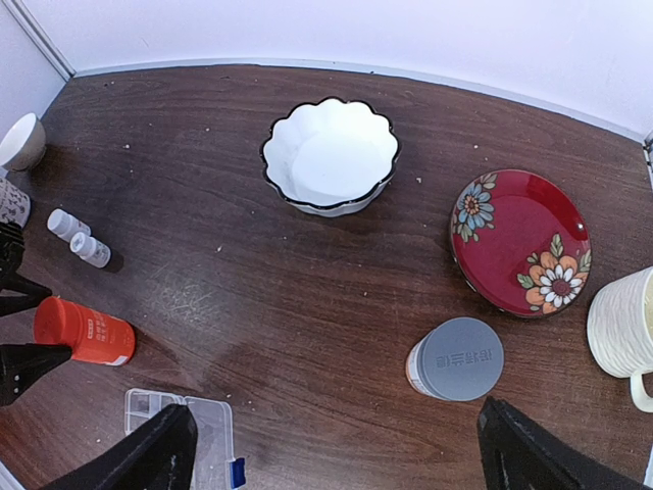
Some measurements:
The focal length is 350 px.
If the gripper's shell got scuffed by the cream mug at (619,322), which side, right or left in the camera's view, would the scuff most likely be on? Return JSON.
=> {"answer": "right"}
If this photo were printed and then turned round through a half circle, which side would the red flowered plate at (520,239) be on, right or left? Return JSON.
=> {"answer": "left"}
